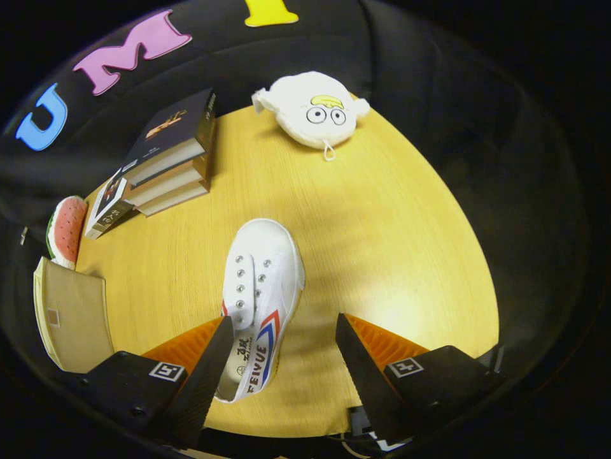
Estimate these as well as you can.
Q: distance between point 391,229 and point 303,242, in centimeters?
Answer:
Approx. 11.7 centimeters.
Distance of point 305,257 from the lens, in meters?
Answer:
Approx. 0.260 meters.
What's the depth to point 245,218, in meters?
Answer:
Approx. 0.302 meters.
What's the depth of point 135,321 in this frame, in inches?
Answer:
Approx. 9.8 inches.
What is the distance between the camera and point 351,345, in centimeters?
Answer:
Approx. 11.1 centimeters.
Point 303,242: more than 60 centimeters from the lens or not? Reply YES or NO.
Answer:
NO.
